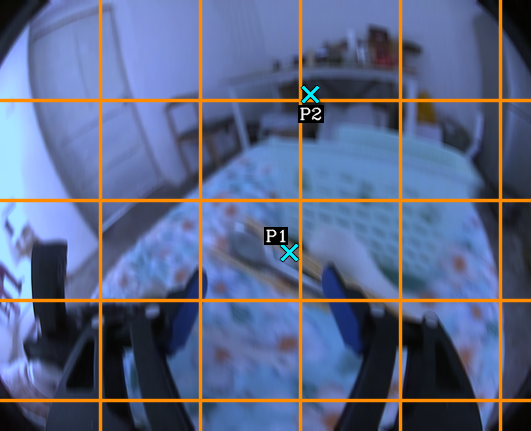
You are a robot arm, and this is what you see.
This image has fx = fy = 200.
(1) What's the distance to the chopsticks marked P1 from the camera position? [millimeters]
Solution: roughly 231 millimetres
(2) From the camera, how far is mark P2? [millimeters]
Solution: roughly 1838 millimetres
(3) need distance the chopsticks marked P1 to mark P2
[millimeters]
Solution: roughly 2166 millimetres
